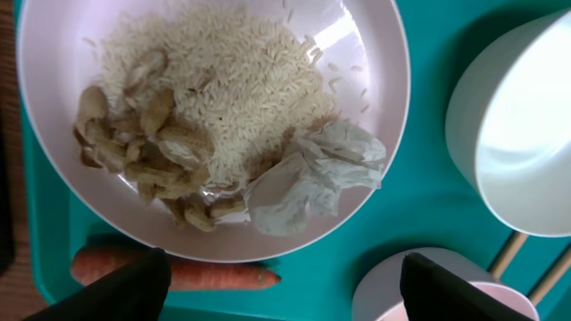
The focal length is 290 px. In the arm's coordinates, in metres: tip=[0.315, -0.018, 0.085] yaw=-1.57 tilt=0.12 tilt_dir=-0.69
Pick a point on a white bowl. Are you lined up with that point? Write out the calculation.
White bowl: at (508, 117)
Spot straight below the gripper: (277, 206)
Error right in the image ≈ 0.144 m
Error up in the image ≈ 0.029 m
Image right, in the arm's axes = (cos(yaw), sin(yaw)) = (cos(-1.57), sin(-1.57)) = (0.001, -1.000)
Image up, in the arm's axes = (-sin(yaw), cos(yaw)) = (1.000, 0.001)
Move = error right × image right + error up × image up = 0.144 × (0.001, -1.000) + 0.029 × (1.000, 0.001) = (0.029, -0.144) m
Target = tip + move = (0.315, -0.018) + (0.029, -0.144) = (0.344, -0.162) m
Distance to move = √(0.029² + (-0.144)²) = 0.147 m
Lined up (within 0.02 m)? 0.147 ≥ 0.02, so no
